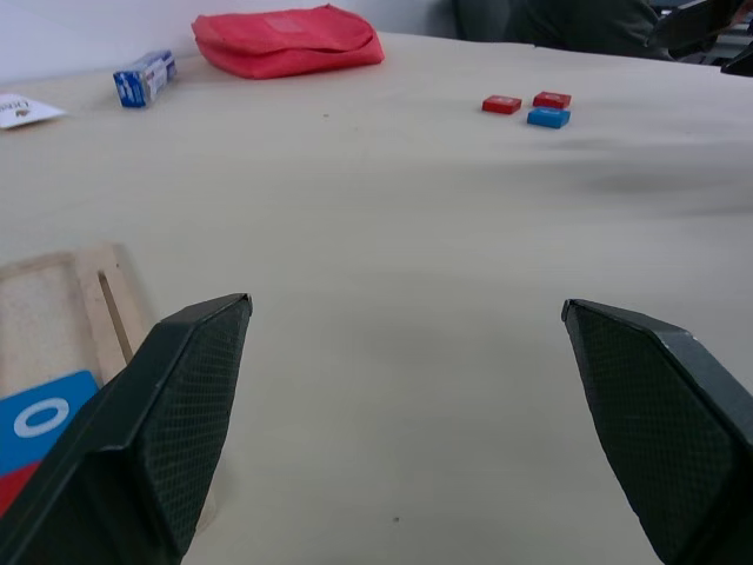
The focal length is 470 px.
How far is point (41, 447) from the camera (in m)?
0.13
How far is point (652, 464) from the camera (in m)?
0.07
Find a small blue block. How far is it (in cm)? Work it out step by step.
Position in the image: (539, 117)
Opposite edges: (529, 115), (569, 120)
Span in pixels = sqrt((569 - 529)^2 + (120 - 115)^2) = 40 px
True span ≈ 3.5 cm
Distance from the camera = focal length * true span / span in pixels = 470 * 3.5 / 40 = 41.1 cm
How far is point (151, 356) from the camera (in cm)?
6.9
